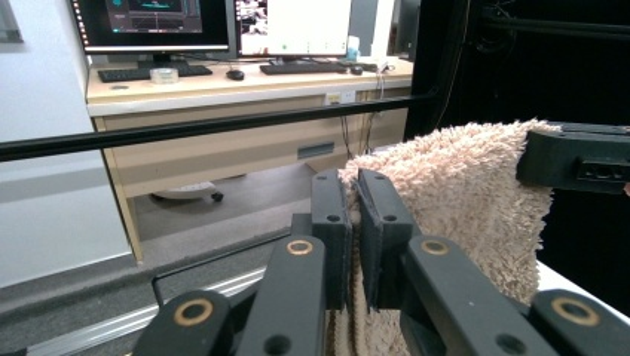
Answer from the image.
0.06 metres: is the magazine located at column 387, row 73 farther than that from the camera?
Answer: I don't see any magazine in this image.
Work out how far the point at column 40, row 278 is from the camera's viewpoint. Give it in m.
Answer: The depth is 1.231 metres.
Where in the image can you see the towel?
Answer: column 468, row 193
